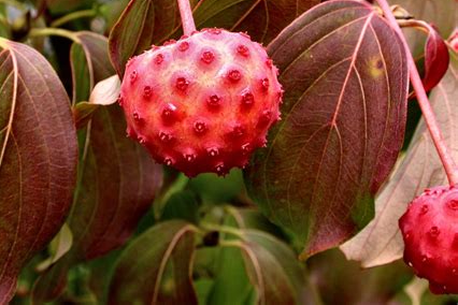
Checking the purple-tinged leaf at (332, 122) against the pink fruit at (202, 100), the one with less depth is the pink fruit.
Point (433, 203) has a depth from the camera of 8.7 inches.
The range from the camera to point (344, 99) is 9.2 inches.
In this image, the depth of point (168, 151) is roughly 8.1 inches.
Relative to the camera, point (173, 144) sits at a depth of 8.1 inches.
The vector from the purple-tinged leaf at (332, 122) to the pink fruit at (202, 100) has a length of 1.5 inches.
